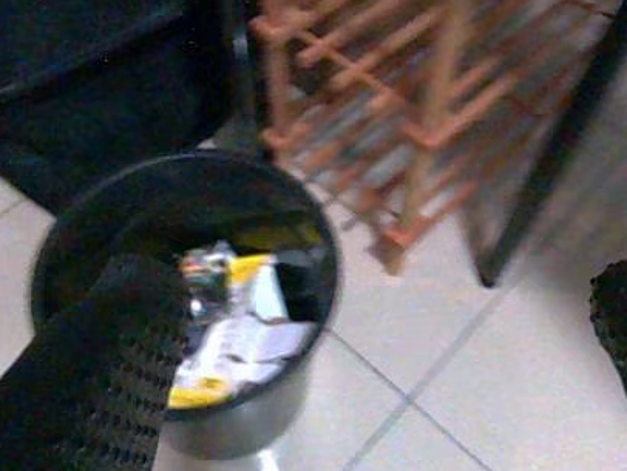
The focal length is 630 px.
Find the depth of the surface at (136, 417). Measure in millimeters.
Around 80 mm
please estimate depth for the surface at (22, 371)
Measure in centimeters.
Around 6.8 cm
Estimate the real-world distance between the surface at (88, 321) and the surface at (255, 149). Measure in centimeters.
Around 75.5 cm
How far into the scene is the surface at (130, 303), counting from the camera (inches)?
Around 3.3 in
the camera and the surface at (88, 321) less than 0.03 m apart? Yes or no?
No
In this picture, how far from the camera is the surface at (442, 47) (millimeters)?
Around 469 mm
